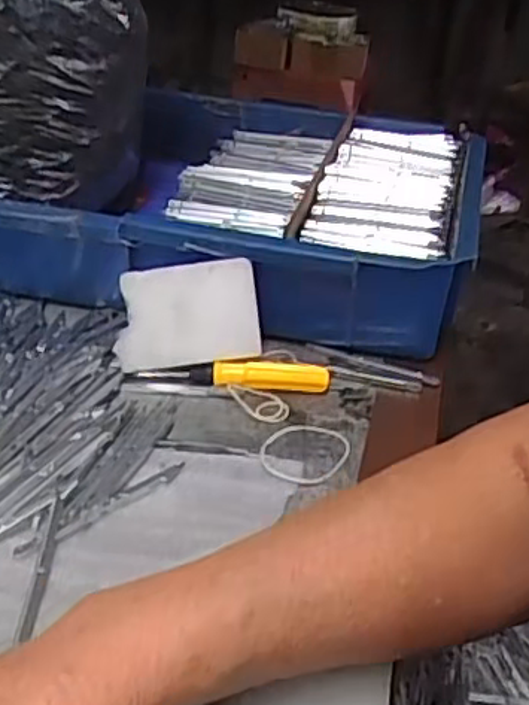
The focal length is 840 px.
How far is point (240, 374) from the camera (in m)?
0.51
